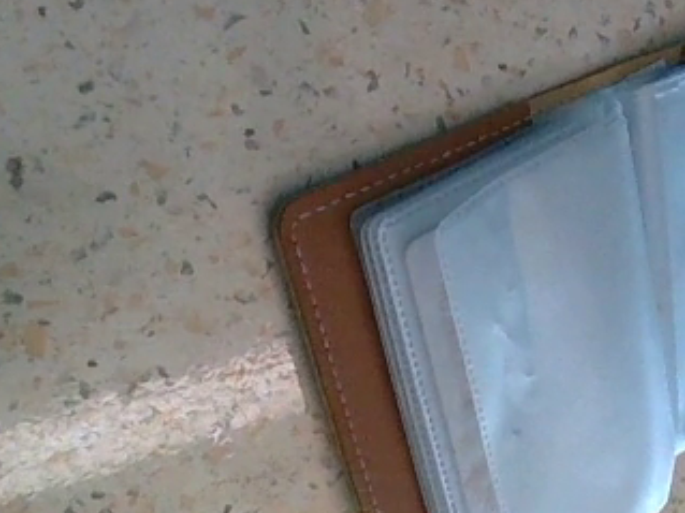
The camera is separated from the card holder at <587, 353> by 16.5 cm.
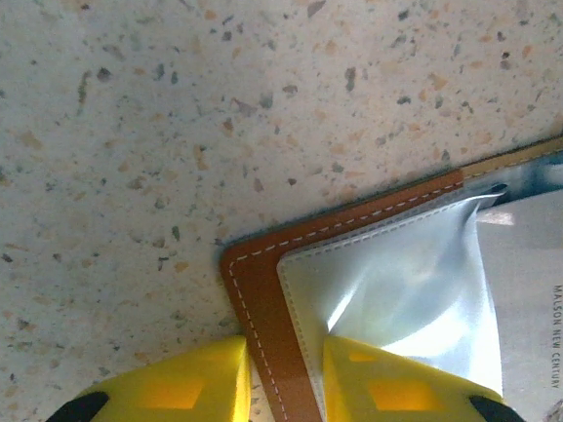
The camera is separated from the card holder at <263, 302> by 8.4 cm.
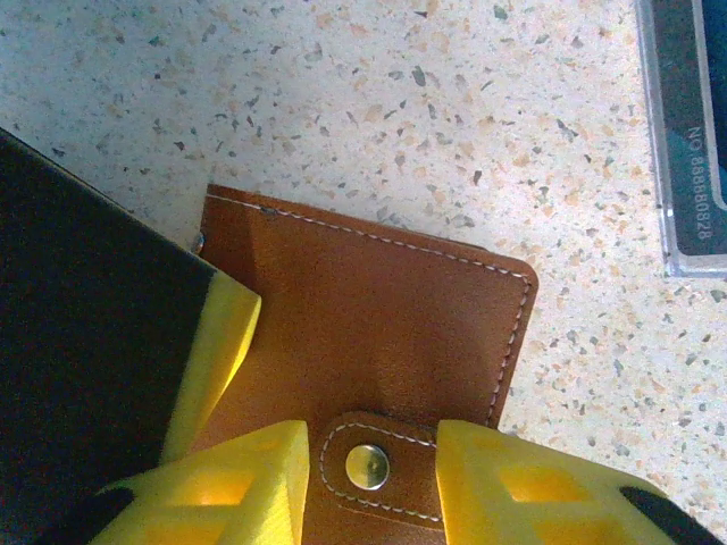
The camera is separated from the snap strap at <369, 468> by 9.9 cm.
